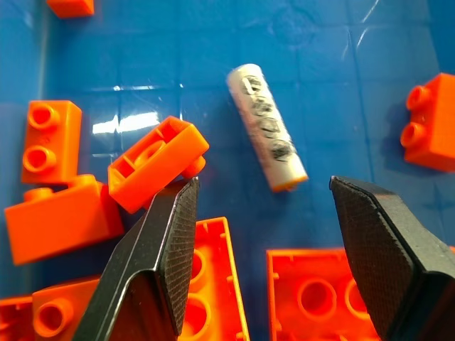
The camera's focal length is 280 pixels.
Query: Before I do anything, I need to know how wide the battery is. Answer in a sentence.
Result: I'd say 1.4 cm.
Query: I'm curious how long the battery is. Tell me briefly.
Result: 5.5 cm or so.
